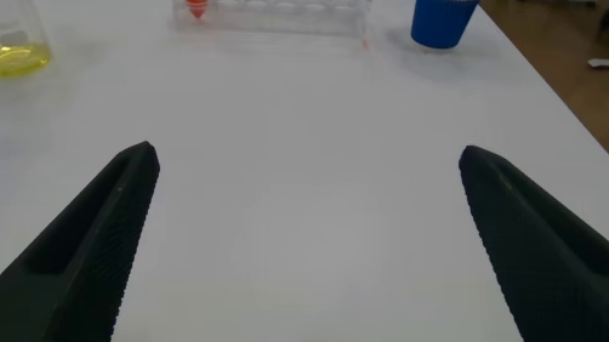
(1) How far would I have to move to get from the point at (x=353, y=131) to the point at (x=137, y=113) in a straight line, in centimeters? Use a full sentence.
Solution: A straight line from the point at (x=353, y=131) to the point at (x=137, y=113) would be 20.4 cm long.
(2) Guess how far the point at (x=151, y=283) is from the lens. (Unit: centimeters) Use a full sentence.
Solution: Seen from the camera, the point at (x=151, y=283) lies at a depth of 24.1 cm.
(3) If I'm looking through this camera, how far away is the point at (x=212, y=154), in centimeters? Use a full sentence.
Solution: The point at (x=212, y=154) appears at a camera distance of 33.0 cm.
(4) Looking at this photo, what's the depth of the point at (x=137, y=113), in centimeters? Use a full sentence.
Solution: Along the camera's viewing axis, the point at (x=137, y=113) is 36.2 cm out.
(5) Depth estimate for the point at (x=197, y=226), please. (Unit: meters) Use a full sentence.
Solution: In camera coordinates, the point at (x=197, y=226) has a depth of 0.276 m.
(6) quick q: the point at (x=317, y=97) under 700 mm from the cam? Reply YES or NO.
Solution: YES
